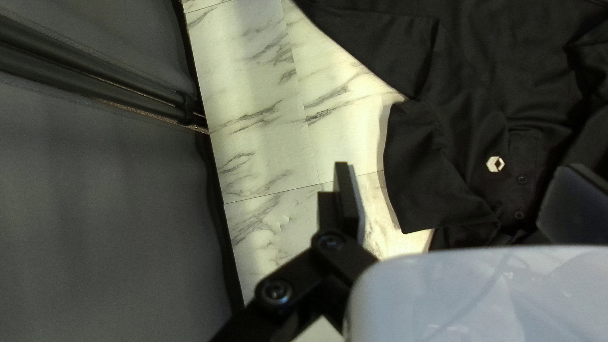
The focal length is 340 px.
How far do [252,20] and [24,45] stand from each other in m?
0.32

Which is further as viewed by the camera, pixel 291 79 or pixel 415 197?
pixel 291 79

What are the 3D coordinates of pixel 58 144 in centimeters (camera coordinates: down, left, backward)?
(-3.0, 21.9, -30.2)

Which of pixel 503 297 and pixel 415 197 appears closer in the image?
pixel 503 297

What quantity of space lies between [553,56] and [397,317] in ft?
1.77

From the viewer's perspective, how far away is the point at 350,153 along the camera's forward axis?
1.659 ft

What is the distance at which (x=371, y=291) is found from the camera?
0.07 metres

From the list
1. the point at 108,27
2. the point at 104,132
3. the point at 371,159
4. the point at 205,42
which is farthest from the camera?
the point at 205,42

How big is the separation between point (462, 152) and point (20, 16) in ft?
1.60

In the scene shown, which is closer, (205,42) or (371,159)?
(371,159)

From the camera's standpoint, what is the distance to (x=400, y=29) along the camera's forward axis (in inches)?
19.15

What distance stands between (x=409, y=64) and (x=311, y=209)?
0.25 metres

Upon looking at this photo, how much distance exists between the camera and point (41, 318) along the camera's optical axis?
0.837ft

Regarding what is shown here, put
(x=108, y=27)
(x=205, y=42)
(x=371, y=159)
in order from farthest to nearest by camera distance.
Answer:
1. (x=205, y=42)
2. (x=371, y=159)
3. (x=108, y=27)

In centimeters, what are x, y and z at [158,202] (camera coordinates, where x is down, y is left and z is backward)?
(2.9, 18.2, -42.3)

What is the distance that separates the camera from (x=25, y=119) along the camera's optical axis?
0.28 m

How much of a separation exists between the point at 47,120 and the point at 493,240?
1.717 ft

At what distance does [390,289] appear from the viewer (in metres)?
0.07

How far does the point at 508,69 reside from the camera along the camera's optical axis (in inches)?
18.38

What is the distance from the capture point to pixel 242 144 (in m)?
0.53

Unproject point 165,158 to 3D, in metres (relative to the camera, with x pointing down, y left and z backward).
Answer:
(-0.028, 0.188, -0.458)

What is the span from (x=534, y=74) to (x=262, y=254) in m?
0.46

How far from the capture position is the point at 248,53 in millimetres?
530
